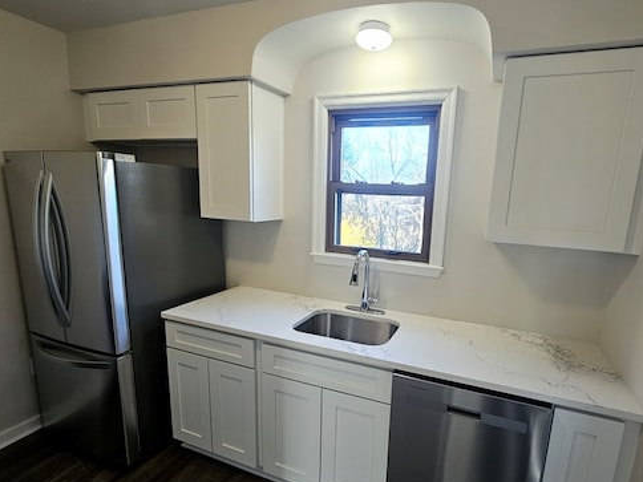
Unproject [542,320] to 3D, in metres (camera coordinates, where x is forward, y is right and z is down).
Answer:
(1.66, 1.16, 0.42)

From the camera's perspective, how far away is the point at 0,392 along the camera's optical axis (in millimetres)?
2206

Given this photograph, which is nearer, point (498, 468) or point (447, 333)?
point (498, 468)

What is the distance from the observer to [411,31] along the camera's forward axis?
1.76m

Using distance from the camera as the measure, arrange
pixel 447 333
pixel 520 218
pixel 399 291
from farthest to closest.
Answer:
pixel 399 291, pixel 447 333, pixel 520 218

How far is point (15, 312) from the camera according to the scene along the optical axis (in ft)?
7.36

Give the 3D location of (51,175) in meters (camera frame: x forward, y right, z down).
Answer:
(1.88, -1.30, -0.31)

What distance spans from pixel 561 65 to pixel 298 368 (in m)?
1.68

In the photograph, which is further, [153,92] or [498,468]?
[153,92]

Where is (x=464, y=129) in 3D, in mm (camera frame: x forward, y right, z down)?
(1761, 748, -572)

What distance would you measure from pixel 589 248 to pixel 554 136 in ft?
1.57

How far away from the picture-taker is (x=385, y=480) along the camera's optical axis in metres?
1.45

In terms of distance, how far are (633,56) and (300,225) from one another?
1.76 m

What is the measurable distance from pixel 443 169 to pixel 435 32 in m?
0.65

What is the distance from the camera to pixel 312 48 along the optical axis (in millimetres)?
2019

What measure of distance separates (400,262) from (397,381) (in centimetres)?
78

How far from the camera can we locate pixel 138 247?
193 centimetres

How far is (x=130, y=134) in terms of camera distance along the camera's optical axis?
2364 mm

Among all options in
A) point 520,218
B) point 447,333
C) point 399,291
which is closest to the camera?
point 520,218

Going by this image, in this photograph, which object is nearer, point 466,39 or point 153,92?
point 466,39

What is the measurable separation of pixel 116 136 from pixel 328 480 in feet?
7.91

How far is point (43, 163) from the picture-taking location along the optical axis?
1.90m

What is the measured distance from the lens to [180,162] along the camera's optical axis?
260 cm
